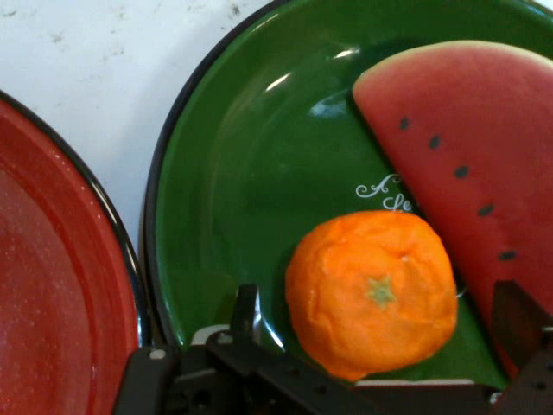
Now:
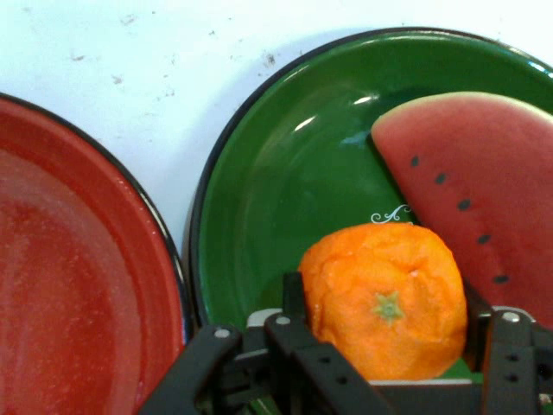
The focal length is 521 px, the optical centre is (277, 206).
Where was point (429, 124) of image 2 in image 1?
[420, 79]
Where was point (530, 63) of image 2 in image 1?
[528, 6]
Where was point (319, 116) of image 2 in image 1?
[293, 74]
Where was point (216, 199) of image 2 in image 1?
[174, 174]
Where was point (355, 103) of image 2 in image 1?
[334, 58]
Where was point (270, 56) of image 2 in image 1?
[235, 6]
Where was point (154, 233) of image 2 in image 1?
[99, 216]
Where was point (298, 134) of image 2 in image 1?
[269, 96]
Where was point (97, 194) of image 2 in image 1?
[30, 173]
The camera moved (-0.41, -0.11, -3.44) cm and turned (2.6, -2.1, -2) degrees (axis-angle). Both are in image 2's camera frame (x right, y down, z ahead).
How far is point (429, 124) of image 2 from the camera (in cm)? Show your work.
Match in image 1: (420, 79)
Lens distortion: small
Without the rotation = (420, 79) rotated by (-2.6, 2.1, 2) degrees = (443, 108)
Parallax in y = 108 - 124 = -16 px
Pixels from centre = 108 - 206 = -98 px
Depth = (focal length · move down - pixels from centre · move ahead) / parallax = (521 · (-0.11) - (-98) · (-3.44)) / (-16) = (-57.31 - 337.12) / (-16) = -394.43 / (-16) = 24.7 cm
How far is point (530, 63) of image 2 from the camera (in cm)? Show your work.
Match in image 1: (528, 6)
Lens distortion: small
Without the rotation = (528, 6) rotated by (-2.6, 2.1, 2) degrees = (554, 38)
Parallax in y = 38 - 63 = -25 px
Pixels from centre = 38 - 206 = -168 px
Depth = (focal length · move down - pixels from centre · move ahead) / parallax = (521 · (-0.11) - (-168) · (-3.44)) / (-25) = (-57.31 - 577.92) / (-25) = -635.23 / (-25) = 25.4 cm
